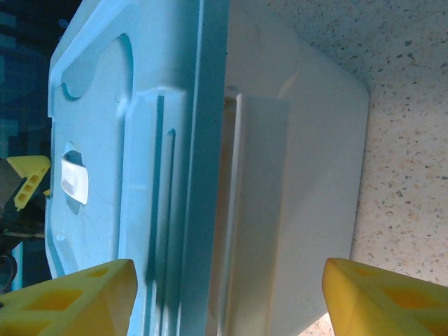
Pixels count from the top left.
- Project the fingertip-to-white latch seen at column 259, row 197 vector onto the approach axis: how long is it?
- 3.9 cm.
- Looking at the image, how far left or right of the fingertips is the white latch seen at column 259, row 197?
- Right by 1.4 cm.
